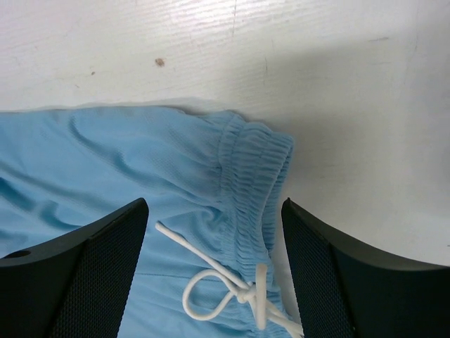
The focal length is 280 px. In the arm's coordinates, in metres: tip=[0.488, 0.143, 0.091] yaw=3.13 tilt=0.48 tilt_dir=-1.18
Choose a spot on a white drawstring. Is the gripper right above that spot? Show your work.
White drawstring: pixel (250, 292)
Spot straight below the gripper: (229, 168)
Gap right in the image ~ 0.020 m
Gap up in the image ~ -0.120 m
Image right, in the arm's axes = (cos(yaw), sin(yaw)) = (cos(3.13), sin(3.13)) = (-1.000, 0.012)
Image up, in the arm's axes = (-sin(yaw), cos(yaw)) = (-0.012, -1.000)
Move = gap right * image right + gap up * image up = 0.020 * (-1.000, 0.012) + (-0.120) * (-0.012, -1.000) = (-0.019, 0.120) m
Target = tip + move = (0.488, 0.143) + (-0.019, 0.120) = (0.469, 0.263) m
Distance to move = sqrt((-0.019)**2 + 0.120**2) = 0.121 m
Lined up (within 0.02 m)? 0.121 >= 0.02, so no
